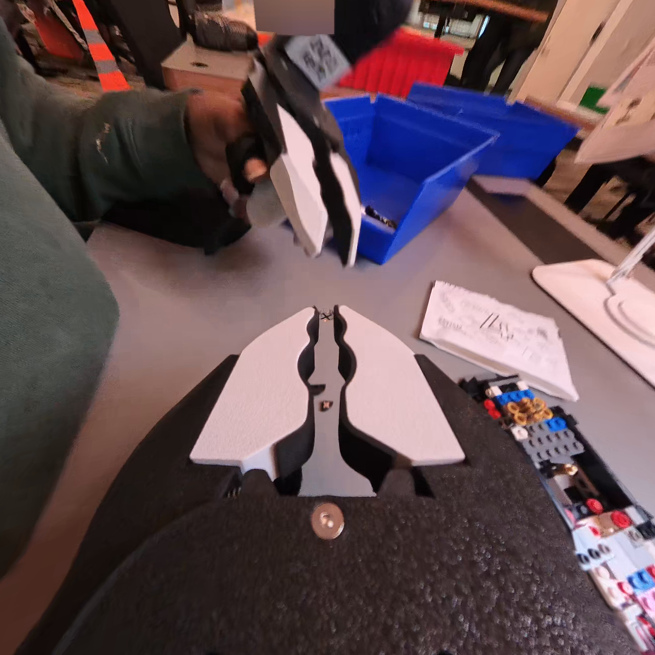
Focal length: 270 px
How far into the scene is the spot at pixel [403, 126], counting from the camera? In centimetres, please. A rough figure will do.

46

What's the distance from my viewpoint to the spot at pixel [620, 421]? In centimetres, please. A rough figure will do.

23

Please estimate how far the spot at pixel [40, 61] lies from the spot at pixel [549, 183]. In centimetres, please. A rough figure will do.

533

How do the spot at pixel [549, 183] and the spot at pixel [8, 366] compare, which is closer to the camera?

spot at pixel [8, 366]

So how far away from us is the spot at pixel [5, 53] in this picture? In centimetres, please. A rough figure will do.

22

